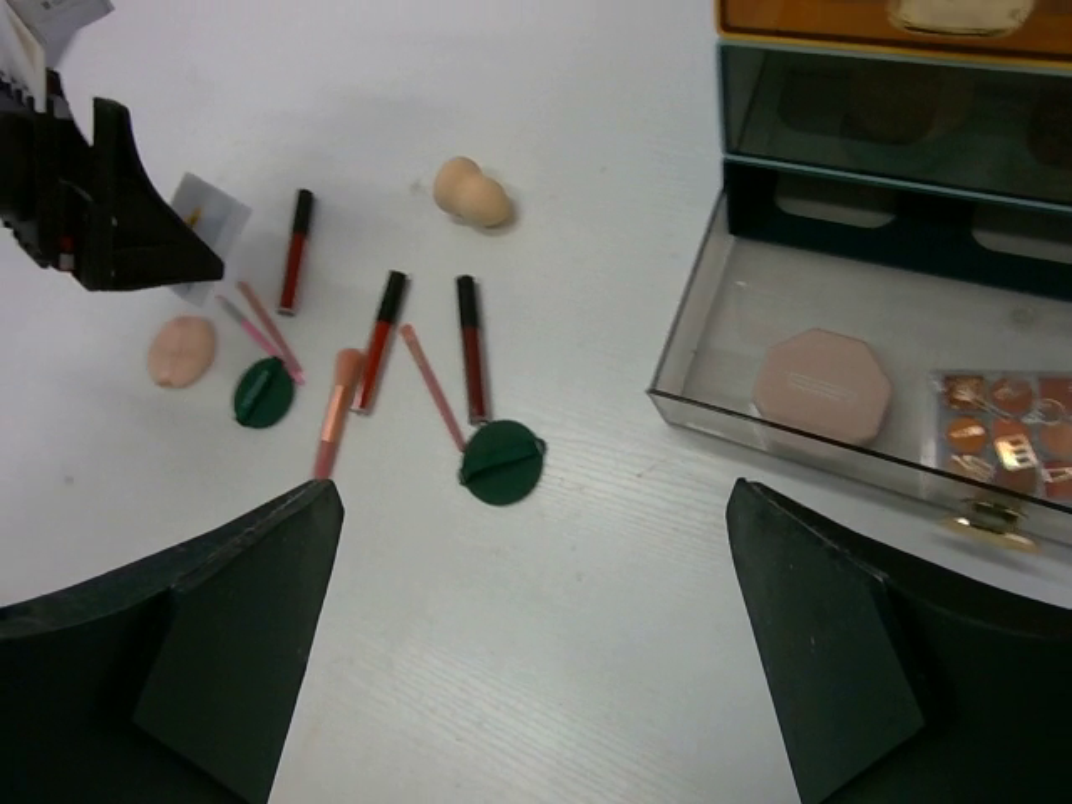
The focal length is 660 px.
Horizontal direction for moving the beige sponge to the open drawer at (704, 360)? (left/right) right
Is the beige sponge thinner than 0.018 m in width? No
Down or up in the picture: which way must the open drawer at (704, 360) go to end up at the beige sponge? up
